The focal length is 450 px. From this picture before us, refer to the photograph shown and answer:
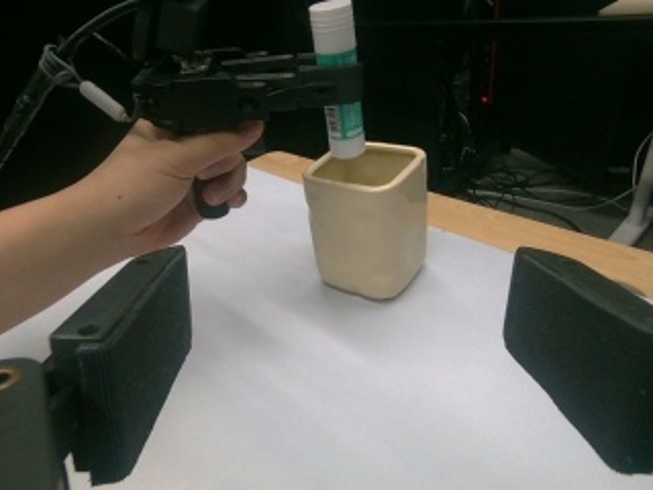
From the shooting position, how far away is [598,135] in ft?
5.142

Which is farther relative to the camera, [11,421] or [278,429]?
[278,429]

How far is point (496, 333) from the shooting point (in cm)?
33.5

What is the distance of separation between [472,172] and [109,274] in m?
1.818

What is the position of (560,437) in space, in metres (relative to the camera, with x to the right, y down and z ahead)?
(0.134, 0.111, 0.262)

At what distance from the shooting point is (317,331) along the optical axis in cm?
35.3

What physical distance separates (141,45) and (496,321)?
12.10 inches

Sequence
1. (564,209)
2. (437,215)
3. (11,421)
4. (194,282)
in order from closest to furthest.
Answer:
(11,421) < (194,282) < (437,215) < (564,209)

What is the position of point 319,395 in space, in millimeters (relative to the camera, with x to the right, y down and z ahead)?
(-5, 102, 301)

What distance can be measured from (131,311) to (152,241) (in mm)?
245

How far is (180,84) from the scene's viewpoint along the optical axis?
0.246 metres

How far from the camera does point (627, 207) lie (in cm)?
167.7

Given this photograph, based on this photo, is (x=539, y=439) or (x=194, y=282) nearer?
(x=539, y=439)

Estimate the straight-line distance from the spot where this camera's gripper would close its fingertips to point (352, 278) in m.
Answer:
0.258

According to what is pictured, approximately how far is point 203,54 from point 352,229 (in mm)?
160

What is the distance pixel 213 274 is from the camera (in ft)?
1.423

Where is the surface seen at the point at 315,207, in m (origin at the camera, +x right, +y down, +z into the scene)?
(-0.009, -0.030, 0.347)

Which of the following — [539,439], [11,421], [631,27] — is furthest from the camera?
[631,27]

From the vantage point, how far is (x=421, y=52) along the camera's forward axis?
1.705m

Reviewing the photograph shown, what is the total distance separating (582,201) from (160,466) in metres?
1.912

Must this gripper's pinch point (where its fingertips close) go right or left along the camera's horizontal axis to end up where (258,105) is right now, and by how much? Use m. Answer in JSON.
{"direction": "left", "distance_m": 0.042}

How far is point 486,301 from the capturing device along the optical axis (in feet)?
1.200

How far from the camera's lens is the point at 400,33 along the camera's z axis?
1253mm

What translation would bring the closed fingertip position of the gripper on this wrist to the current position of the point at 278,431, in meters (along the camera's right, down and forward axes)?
(-0.033, 0.112, 0.167)

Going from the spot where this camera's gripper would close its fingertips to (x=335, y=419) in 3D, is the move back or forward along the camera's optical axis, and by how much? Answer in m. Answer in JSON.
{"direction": "forward", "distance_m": 0.172}

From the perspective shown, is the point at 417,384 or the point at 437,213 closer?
the point at 417,384

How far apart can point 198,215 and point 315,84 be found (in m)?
0.133
